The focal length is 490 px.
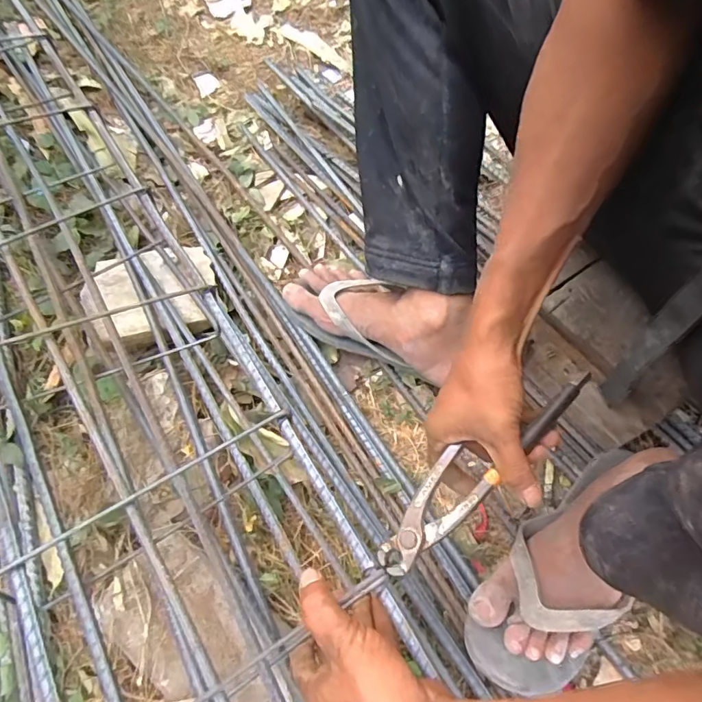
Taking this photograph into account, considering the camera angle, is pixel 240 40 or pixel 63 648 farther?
pixel 240 40

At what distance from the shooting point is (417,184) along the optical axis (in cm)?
45.4

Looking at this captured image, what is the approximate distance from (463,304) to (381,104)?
0.674ft

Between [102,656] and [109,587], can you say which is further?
[109,587]

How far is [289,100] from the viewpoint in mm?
831

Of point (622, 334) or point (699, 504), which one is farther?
point (622, 334)

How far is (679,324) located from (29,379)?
2.214 ft

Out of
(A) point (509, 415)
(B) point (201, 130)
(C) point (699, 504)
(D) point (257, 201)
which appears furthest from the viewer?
(B) point (201, 130)

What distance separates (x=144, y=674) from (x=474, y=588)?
0.309 metres

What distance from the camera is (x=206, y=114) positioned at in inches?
32.69

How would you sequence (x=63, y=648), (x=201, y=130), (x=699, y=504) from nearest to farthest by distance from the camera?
(x=699, y=504), (x=63, y=648), (x=201, y=130)

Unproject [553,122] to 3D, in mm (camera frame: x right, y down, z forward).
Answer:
(127, -143, 306)

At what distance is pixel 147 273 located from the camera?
0.613 meters

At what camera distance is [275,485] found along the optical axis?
1.749 ft

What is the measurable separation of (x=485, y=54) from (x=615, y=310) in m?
0.273

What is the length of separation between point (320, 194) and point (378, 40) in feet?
1.055

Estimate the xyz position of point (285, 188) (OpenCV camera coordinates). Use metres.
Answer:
(-0.101, -0.251, 0.757)

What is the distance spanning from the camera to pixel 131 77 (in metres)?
0.864

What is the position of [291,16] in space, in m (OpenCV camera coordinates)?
(-0.114, -0.634, 0.930)

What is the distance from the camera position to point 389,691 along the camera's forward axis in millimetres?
296

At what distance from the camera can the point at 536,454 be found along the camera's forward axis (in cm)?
38.2

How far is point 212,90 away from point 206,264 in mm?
406

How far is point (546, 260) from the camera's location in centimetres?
34.3
